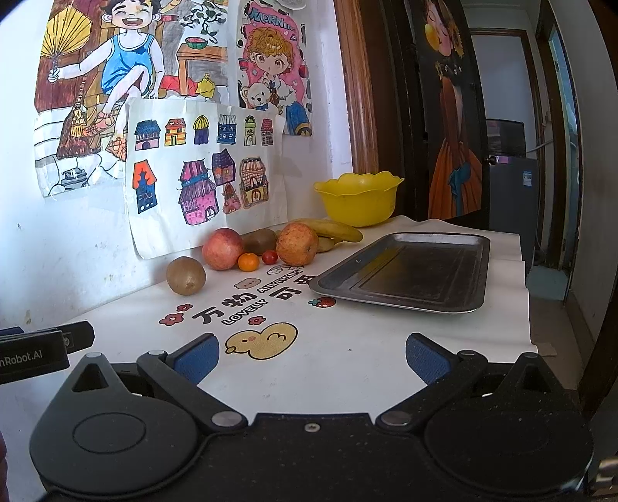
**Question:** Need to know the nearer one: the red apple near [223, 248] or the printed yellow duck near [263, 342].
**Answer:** the printed yellow duck

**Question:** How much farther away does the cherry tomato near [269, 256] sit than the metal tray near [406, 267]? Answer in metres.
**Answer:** about 0.063 m

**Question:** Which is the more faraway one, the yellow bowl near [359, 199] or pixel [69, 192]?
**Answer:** the yellow bowl near [359, 199]

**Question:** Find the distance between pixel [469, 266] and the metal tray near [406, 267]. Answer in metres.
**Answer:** about 0.097 m

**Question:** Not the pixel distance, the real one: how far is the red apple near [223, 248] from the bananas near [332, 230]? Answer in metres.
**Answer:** about 0.188 m

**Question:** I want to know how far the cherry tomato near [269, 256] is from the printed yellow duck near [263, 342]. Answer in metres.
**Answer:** about 0.226 m

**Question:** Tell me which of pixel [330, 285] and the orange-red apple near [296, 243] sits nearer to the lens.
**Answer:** pixel [330, 285]

